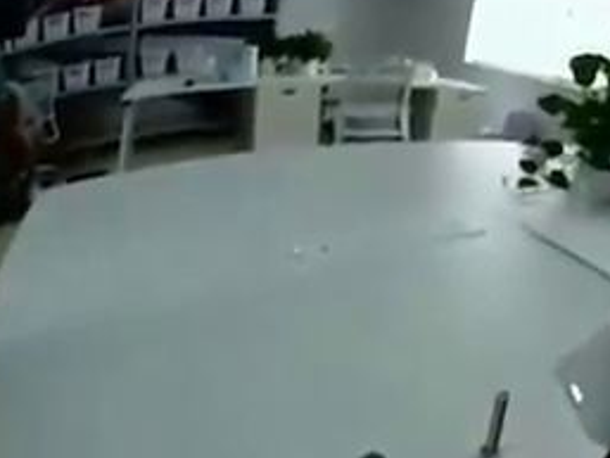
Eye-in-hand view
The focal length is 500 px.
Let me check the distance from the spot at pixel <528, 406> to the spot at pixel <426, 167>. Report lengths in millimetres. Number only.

771

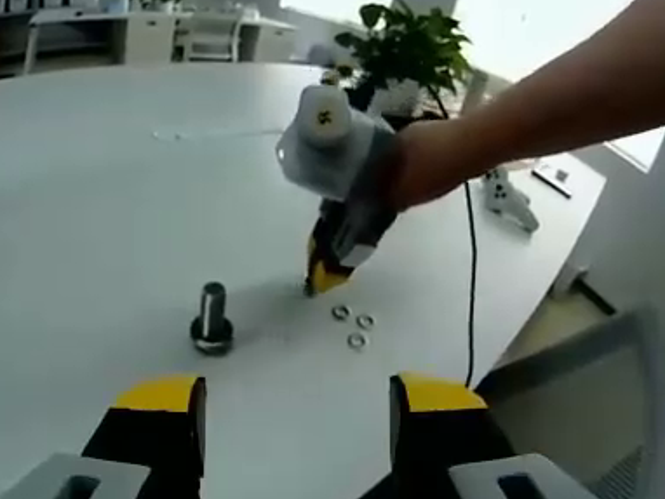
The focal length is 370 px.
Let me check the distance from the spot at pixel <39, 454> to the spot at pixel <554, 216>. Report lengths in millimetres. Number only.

1028

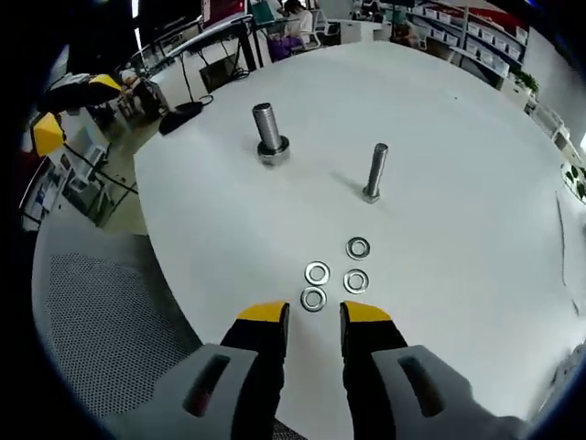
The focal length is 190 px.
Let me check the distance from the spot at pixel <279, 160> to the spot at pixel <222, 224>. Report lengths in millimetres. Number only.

93

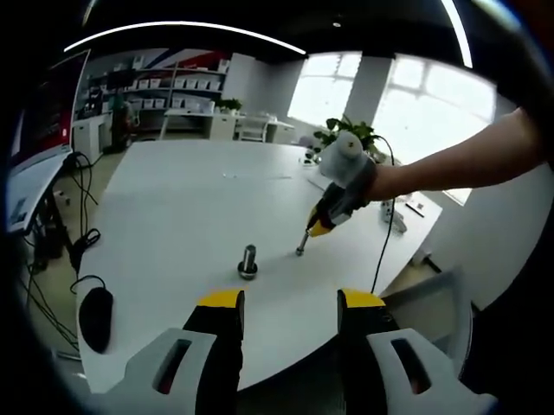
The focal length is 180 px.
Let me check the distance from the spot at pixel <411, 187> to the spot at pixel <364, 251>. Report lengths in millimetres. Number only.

280

